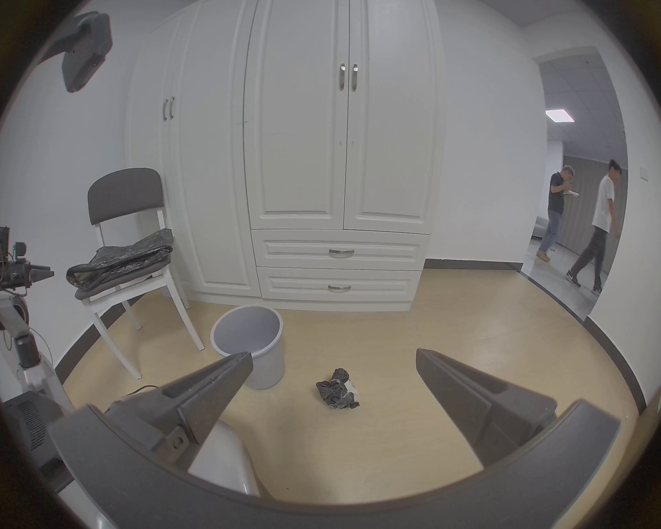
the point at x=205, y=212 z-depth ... 0.691 m
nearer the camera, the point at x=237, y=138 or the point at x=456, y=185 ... The point at x=237, y=138
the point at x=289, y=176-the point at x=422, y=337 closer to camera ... The point at x=289, y=176
